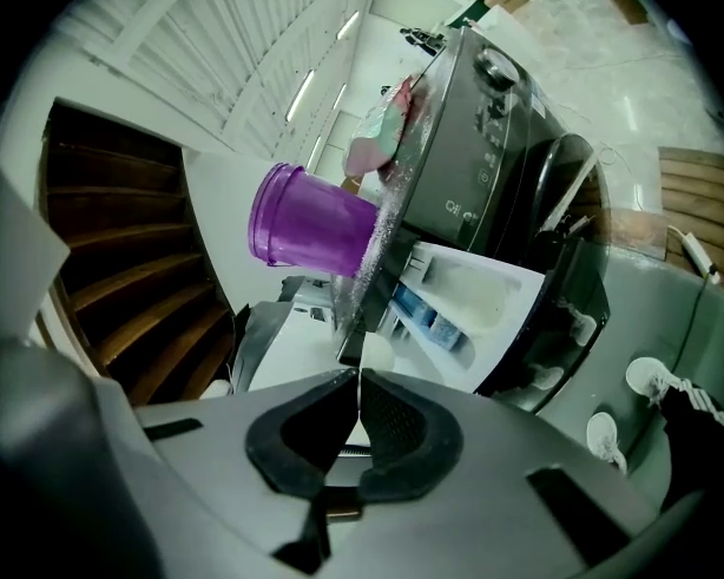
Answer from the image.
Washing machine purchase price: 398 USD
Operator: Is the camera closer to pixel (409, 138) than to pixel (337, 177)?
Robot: yes
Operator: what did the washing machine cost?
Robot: The washing machine cost 398 USD.
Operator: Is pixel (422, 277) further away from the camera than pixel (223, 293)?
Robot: no
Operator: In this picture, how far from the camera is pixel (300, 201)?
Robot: ~20.8 cm
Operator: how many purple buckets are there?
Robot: There is one purple bucket.
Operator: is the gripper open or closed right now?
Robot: Closed, fingertips together.
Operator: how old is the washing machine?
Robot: I can't tell the machine's age from a photo.
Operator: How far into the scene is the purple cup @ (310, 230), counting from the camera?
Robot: ~22.4 cm
